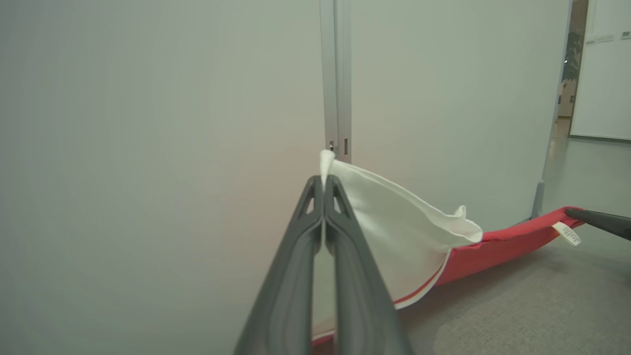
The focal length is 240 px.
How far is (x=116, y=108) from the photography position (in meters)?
0.33

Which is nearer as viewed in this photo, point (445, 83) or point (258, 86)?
point (258, 86)

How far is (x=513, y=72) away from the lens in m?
0.73

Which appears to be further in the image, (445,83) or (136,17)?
(445,83)

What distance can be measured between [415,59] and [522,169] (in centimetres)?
63.7

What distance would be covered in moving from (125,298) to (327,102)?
494 mm

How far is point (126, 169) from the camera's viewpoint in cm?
35.2

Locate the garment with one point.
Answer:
(498, 244)

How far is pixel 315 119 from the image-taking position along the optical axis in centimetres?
47.1

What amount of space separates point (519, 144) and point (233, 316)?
1.01 m

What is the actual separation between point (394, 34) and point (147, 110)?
49.9 cm

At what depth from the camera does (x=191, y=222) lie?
406 mm

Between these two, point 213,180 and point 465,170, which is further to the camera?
point 465,170

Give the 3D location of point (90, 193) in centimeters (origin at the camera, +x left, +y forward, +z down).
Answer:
(33.1, 33.8, 3.5)

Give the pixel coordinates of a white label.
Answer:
[567, 232]

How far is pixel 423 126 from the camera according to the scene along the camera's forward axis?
0.61m

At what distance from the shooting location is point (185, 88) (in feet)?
1.20

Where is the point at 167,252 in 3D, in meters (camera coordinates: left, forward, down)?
(0.251, 0.399, 0.141)

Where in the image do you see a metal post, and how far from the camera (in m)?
[335,74], 0.475 m

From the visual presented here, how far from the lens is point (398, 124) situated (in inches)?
22.56
